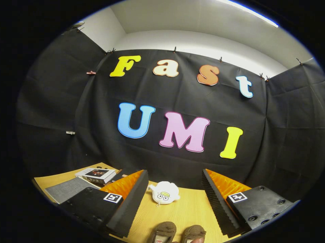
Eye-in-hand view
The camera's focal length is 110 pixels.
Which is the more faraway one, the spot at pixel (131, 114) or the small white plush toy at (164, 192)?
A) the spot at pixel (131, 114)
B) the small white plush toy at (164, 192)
A
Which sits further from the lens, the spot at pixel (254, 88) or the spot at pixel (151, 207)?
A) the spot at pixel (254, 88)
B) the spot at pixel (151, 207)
A
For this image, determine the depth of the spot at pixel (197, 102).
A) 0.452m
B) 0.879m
B
